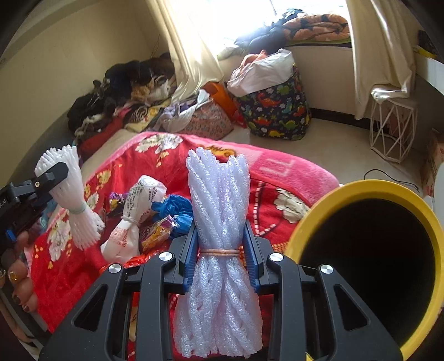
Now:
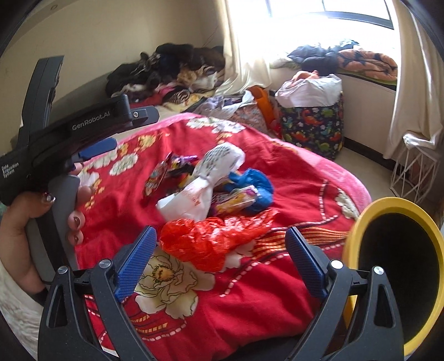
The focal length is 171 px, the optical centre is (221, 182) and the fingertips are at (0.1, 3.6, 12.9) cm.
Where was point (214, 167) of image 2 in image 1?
[132, 206]
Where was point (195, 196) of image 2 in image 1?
[120, 240]
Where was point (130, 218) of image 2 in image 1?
[90, 262]
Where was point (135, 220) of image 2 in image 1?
[93, 263]
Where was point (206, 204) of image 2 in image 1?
[134, 243]
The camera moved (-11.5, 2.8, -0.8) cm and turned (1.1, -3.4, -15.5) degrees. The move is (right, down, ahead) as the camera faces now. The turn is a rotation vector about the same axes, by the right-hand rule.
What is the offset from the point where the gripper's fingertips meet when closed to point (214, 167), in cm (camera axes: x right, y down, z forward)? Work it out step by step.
Same point in image 1: (132, 206)
Lens distortion: too large to triangulate
Depth ≈ 24.8 cm
Right of the camera = (x - centre x) × depth / focal length = (214 - 221) × 24.8 / 171 = -1.0 cm
Down from the camera = (y - centre y) × depth / focal length = (167 - 182) × 24.8 / 171 = -2.2 cm
Offset = (right, down, depth) - fingertips = (-1.0, -2.2, 24.8) - (0.1, 3.6, 12.9) = (-1.1, -5.8, 11.9) cm
Would the fingertips close on that exact spot? no
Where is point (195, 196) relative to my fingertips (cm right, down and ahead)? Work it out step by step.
Same point in image 1: (120, 240)
Lens distortion: too large to triangulate
Depth ≈ 21.6 cm
Right of the camera = (x - centre x) × depth / focal length = (195 - 221) × 21.6 / 171 = -3.3 cm
Down from the camera = (y - centre y) × depth / focal length = (196 - 182) × 21.6 / 171 = 1.8 cm
Offset = (right, down, depth) - fingertips = (-3.3, 1.8, 21.6) - (0.1, 3.6, 12.9) = (-3.4, -1.8, 8.7) cm
Would the fingertips close on that exact spot? no
